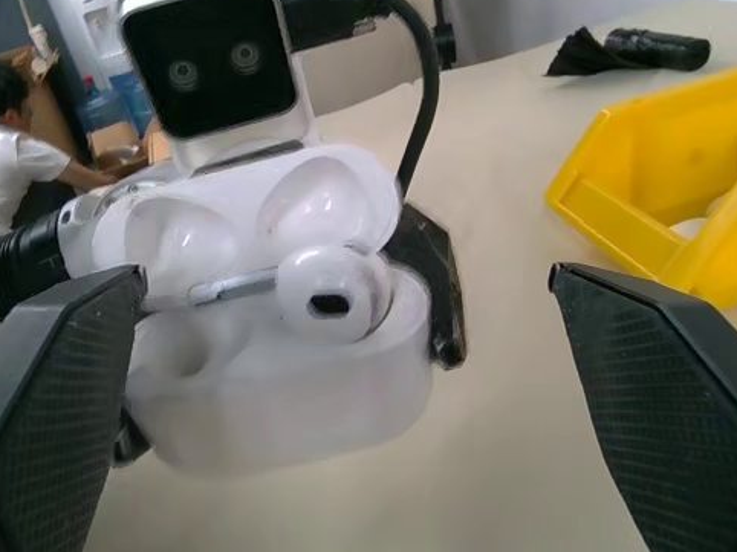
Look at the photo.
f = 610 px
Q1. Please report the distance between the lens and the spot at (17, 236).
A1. Looks like 25.2 cm.

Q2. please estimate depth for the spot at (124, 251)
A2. Around 12.3 cm.

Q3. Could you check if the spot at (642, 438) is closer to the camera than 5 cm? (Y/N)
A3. N.

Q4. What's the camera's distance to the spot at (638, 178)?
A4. That's 39.2 cm.

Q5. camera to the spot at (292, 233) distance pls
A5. The camera is 12.4 cm from the spot at (292, 233).

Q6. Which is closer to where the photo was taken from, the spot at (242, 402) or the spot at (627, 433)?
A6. the spot at (627, 433)

